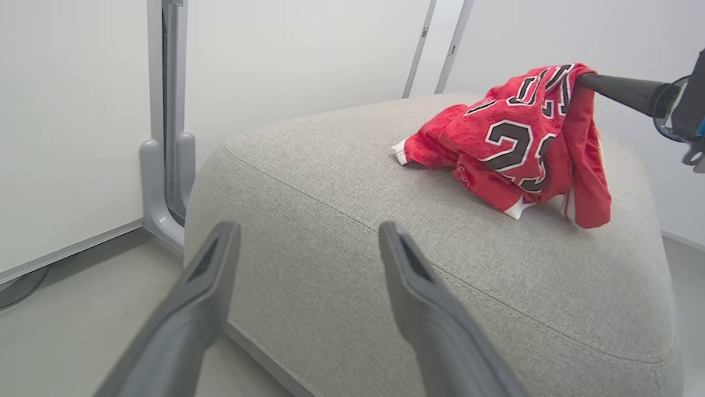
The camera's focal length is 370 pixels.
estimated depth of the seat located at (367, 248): 35 cm.
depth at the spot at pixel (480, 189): 38 cm.
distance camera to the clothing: 34 cm.
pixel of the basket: Not visible.
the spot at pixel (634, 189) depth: 58 cm.
